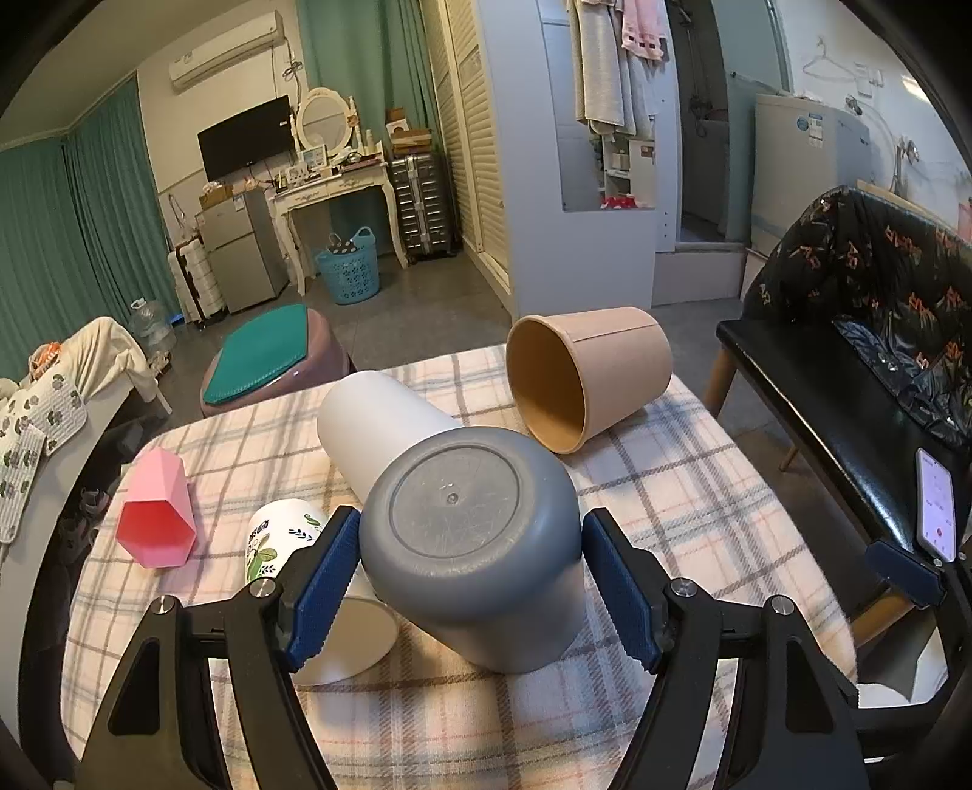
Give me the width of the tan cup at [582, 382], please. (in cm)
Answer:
~7.6 cm
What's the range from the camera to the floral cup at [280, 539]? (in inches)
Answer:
~5.9 in
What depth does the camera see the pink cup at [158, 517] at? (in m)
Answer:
~0.184 m
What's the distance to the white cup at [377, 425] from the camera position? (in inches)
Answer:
~7.4 in
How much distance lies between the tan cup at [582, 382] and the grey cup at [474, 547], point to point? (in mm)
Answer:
~125 mm
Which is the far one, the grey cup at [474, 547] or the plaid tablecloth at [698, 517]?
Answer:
The plaid tablecloth
